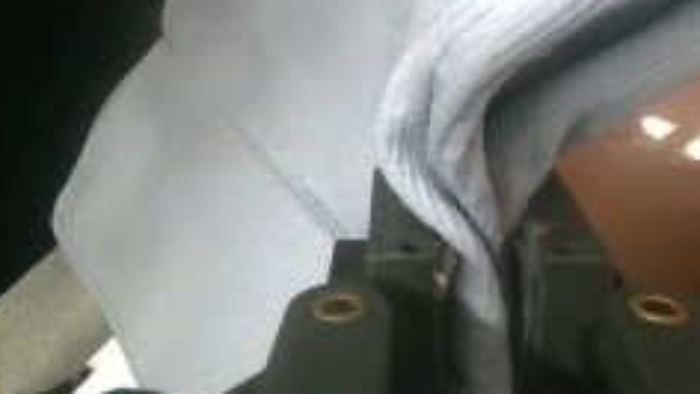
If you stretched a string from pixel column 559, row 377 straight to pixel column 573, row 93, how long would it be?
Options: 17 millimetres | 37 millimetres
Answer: 37 millimetres
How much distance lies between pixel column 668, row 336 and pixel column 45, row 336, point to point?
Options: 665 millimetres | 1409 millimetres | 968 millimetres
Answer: 1409 millimetres
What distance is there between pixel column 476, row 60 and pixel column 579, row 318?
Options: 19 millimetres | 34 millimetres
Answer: 34 millimetres
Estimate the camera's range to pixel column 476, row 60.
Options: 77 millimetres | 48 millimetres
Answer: 77 millimetres
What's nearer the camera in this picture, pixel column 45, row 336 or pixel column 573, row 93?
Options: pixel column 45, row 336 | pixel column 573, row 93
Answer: pixel column 573, row 93
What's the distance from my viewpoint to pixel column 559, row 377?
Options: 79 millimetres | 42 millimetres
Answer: 79 millimetres
